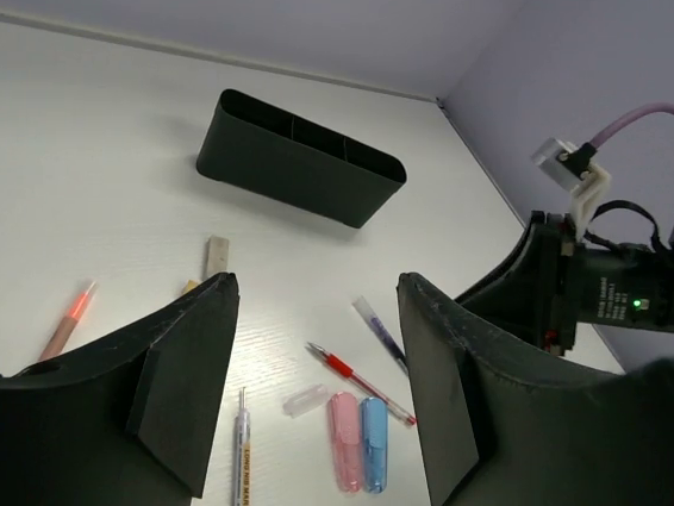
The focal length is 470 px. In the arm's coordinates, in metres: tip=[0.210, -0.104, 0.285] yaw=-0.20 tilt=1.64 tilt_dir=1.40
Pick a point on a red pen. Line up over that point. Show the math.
Red pen: at (316, 350)
Spot straight below the gripper: (139, 490)
Offset right in the image ≈ 0.138 m
Offset up in the image ≈ 0.145 m
Image right, in the arm's axes = (cos(yaw), sin(yaw)) = (cos(-0.20), sin(-0.20)) = (0.980, -0.199)
Image up, in the arm's axes = (-sin(yaw), cos(yaw)) = (0.199, 0.980)
Move = offset right × image right + offset up × image up = 0.138 × (0.980, -0.199) + 0.145 × (0.199, 0.980) = (0.164, 0.115) m
New position = tip + move = (0.210, -0.104) + (0.164, 0.115) = (0.374, 0.011) m
Distance to move = √(0.164² + 0.115²) = 0.200 m
Already lined up (within 0.02 m)? 0.200 ≥ 0.02, so no
